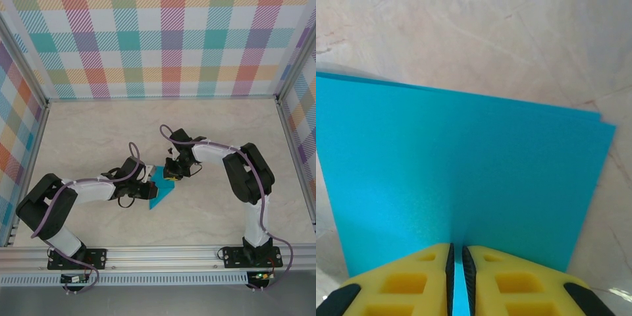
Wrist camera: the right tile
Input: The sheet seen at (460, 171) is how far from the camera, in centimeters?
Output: about 7 centimeters
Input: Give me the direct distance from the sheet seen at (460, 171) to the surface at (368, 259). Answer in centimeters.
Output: about 8 centimeters
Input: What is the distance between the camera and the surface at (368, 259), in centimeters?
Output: about 12 centimeters
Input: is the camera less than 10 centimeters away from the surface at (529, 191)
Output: yes
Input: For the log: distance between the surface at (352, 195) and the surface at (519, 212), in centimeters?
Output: about 7 centimeters
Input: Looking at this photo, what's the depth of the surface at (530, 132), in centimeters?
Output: about 6 centimeters
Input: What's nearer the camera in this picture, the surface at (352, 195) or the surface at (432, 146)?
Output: the surface at (432, 146)
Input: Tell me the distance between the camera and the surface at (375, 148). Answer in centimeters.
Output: about 9 centimeters
